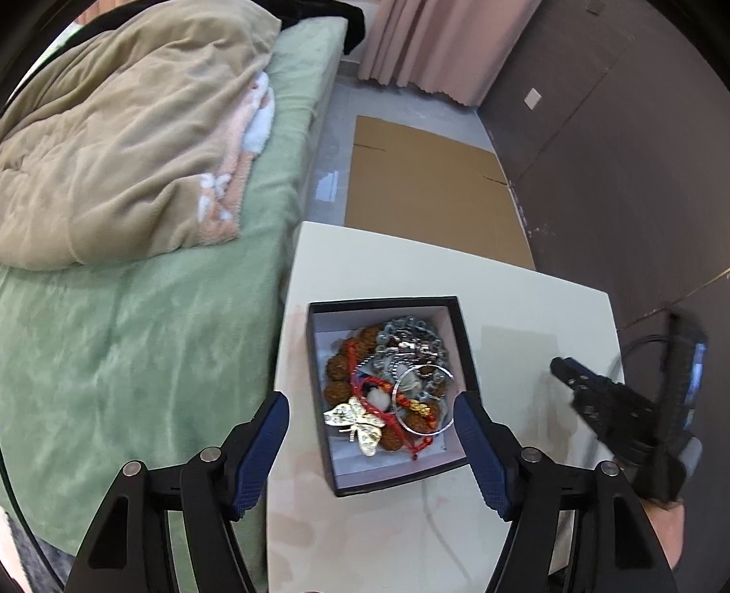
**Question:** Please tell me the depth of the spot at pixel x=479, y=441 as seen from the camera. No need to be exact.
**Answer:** 83 mm

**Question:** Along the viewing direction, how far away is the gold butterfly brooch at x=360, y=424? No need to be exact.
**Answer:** 175 mm

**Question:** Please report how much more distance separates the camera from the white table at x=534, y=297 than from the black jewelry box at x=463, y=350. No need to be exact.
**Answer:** 105 mm

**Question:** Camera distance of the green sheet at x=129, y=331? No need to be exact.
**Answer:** 192 mm

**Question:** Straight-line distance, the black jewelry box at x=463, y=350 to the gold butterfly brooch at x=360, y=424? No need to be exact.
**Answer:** 85 mm

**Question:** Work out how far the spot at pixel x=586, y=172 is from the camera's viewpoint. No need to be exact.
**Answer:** 687 mm

